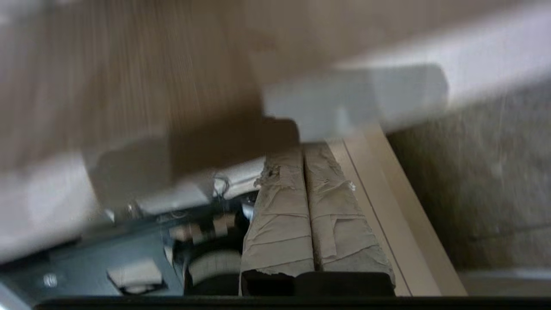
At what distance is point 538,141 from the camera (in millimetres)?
339

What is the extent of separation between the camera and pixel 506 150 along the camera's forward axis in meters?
0.391

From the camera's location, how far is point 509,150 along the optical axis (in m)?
0.386

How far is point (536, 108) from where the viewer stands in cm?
32.9

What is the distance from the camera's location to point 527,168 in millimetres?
366
